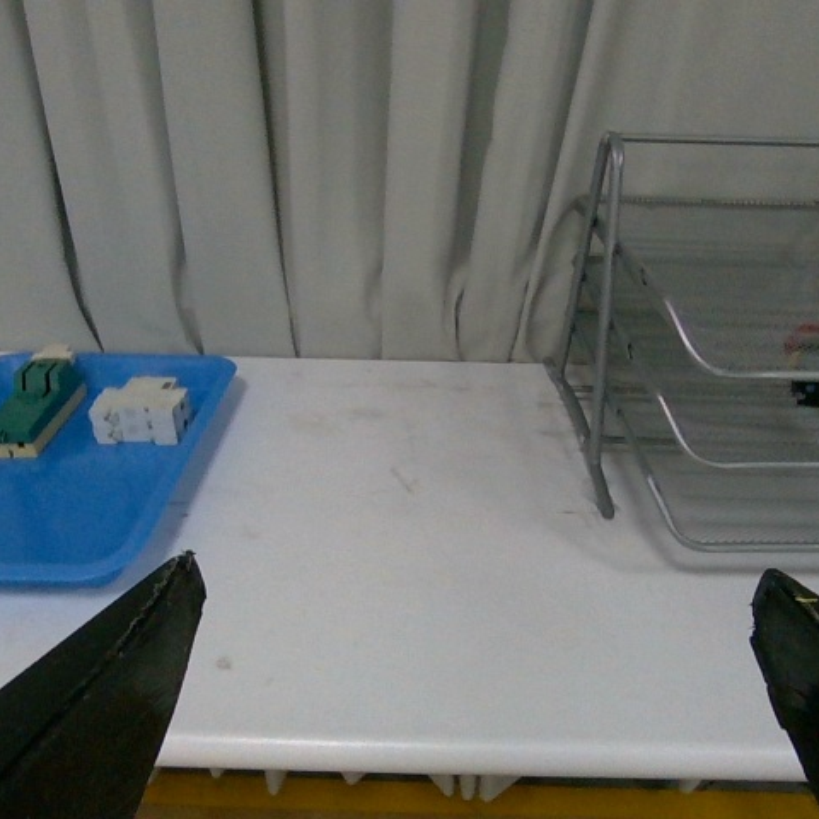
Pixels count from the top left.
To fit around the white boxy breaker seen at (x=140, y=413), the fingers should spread 0.087 m.
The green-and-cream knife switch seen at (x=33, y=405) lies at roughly 0.612 m from the camera.
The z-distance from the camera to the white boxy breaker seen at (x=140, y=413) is 0.595 m.
